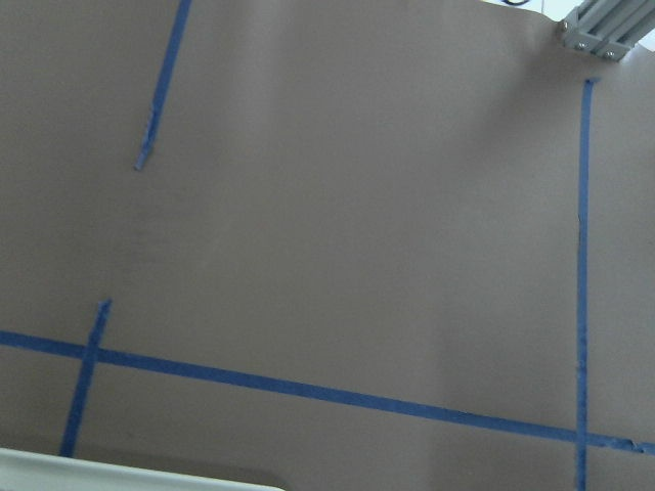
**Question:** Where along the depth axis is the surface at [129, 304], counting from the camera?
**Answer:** about 39.2 cm

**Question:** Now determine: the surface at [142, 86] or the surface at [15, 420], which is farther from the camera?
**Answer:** the surface at [142, 86]

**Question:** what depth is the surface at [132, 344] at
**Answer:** about 38.5 cm

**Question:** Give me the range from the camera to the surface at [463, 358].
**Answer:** about 41.6 cm

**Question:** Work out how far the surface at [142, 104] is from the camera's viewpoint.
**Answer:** about 43.4 cm

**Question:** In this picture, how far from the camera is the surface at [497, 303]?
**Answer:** about 43.3 cm

